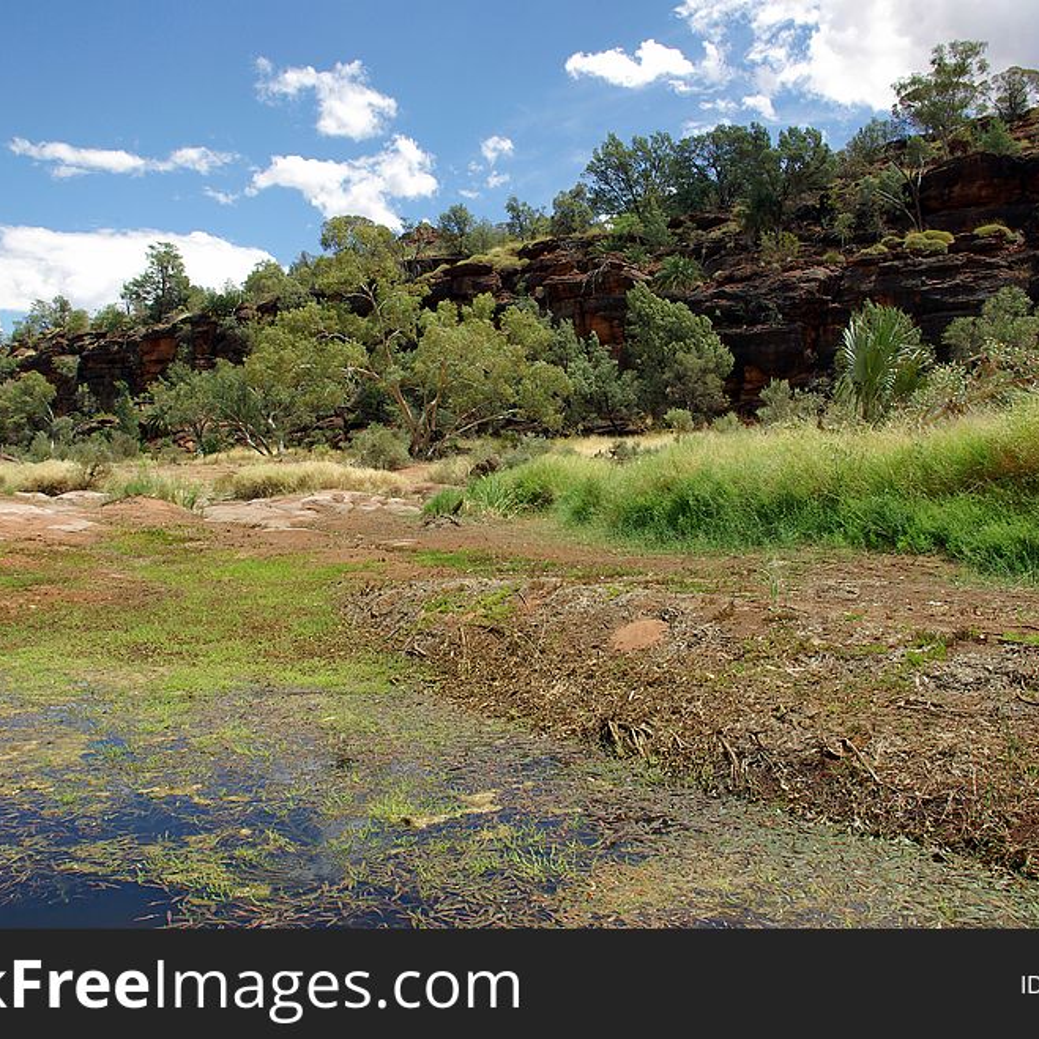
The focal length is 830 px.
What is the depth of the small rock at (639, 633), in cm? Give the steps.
Edges: (609, 642), (668, 627)
Actual size ≈ 40.9 cm
Apparent size = sqrt((668 - 609)^2 + (642 - 627)^2) = 61 px
Depth = focal length * actual size / apparent size = 830 * 40.9 / 61 = 556.5 cm
